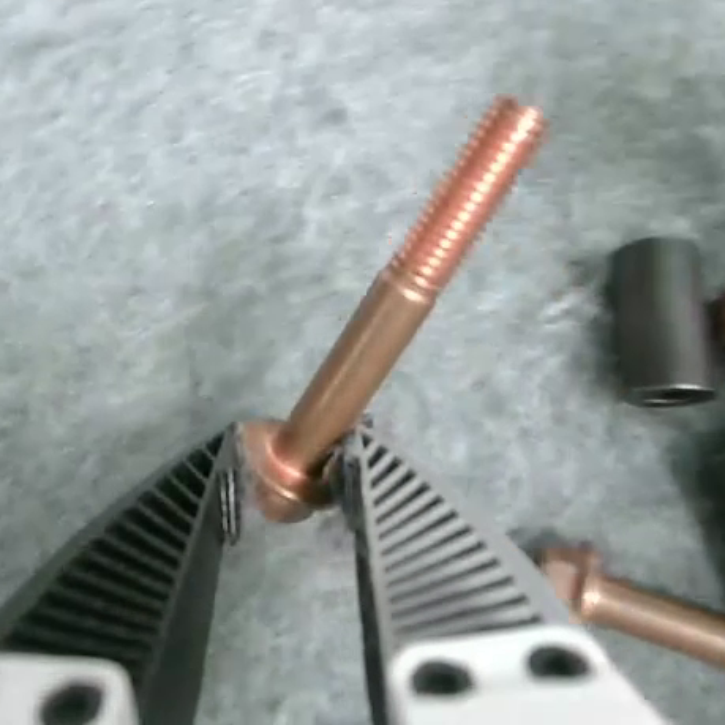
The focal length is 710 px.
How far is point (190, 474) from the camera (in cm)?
11.6
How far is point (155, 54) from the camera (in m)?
0.222
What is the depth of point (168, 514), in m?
0.107
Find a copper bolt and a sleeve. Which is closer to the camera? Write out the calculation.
Copper bolt: pixel (419, 267), depth ≈ 11.4 cm
Sleeve: pixel (659, 324), depth ≈ 14.6 cm
Comparison: 11.4 < 14.6
Closer: copper bolt
